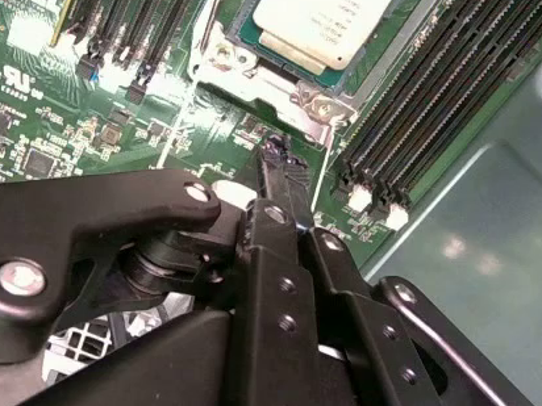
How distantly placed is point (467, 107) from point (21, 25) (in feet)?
0.604

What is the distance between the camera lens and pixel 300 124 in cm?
21.2

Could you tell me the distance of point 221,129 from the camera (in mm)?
226

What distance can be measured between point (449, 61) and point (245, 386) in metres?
0.183

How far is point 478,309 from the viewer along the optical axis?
193 millimetres

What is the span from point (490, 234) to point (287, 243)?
4.68 inches

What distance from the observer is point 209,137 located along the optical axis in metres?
0.228

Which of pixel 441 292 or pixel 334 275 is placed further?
pixel 441 292

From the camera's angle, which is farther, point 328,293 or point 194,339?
point 328,293

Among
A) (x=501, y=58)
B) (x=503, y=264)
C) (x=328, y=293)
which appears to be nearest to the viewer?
(x=328, y=293)

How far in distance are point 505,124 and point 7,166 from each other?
0.718 feet

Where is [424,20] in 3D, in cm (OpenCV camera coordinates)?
(5.9, -7.1, 20.6)

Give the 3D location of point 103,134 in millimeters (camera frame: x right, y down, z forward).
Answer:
(-73, -30, 222)

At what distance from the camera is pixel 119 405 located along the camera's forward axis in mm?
62

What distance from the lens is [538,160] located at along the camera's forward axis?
0.652 ft

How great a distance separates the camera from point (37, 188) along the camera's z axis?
86 mm

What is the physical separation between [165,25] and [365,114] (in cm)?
9.0

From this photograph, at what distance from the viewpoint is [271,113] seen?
22.4 cm

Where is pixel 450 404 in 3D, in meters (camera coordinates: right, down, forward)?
(0.036, 0.041, 0.107)

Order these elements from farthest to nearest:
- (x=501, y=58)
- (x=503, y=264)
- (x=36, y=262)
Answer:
(x=501, y=58) → (x=503, y=264) → (x=36, y=262)

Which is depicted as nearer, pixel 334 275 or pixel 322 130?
pixel 334 275

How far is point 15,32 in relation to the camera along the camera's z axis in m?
0.199
